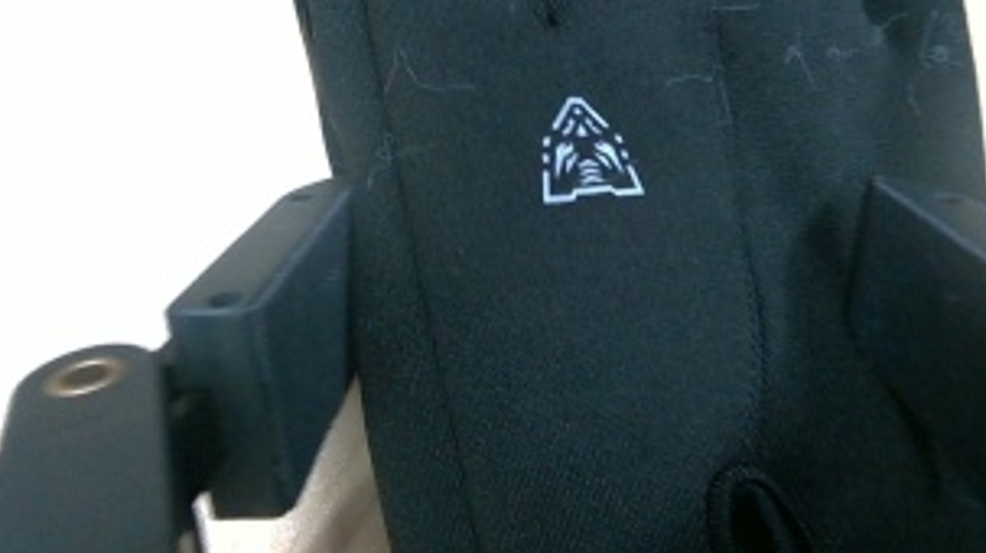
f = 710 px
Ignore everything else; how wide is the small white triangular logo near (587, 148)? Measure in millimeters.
12
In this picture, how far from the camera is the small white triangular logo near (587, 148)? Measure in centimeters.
10
